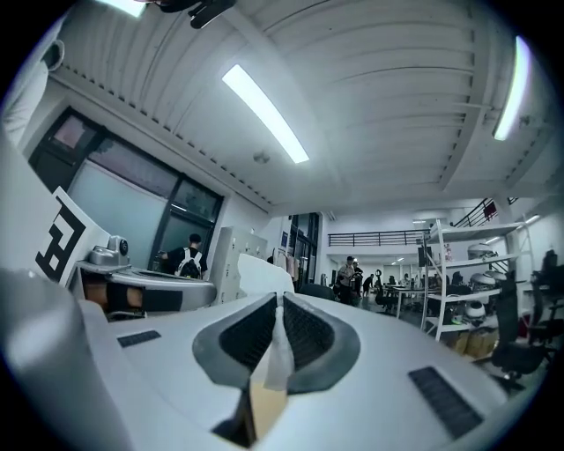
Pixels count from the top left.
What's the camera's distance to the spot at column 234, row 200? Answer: 8.4 ft.
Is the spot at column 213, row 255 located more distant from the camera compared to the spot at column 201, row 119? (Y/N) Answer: Y.
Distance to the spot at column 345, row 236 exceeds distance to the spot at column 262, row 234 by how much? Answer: 5.5 ft.
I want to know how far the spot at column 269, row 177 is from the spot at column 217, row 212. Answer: 4.1 ft.
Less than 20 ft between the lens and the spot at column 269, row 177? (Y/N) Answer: Y.
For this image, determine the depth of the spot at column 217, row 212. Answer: 8.3 ft.
